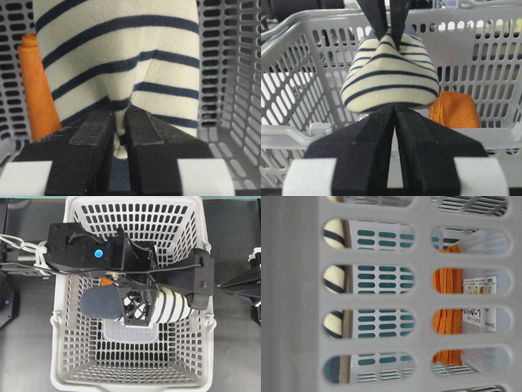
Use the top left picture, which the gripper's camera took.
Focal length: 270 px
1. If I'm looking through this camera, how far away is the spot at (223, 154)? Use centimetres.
It's roughly 40.2 cm from the lens.
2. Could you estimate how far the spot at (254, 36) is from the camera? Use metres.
Somewhere near 0.340 m.
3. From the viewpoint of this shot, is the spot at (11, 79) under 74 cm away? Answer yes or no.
yes
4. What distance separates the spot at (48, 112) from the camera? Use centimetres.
Approximately 31.3 cm.
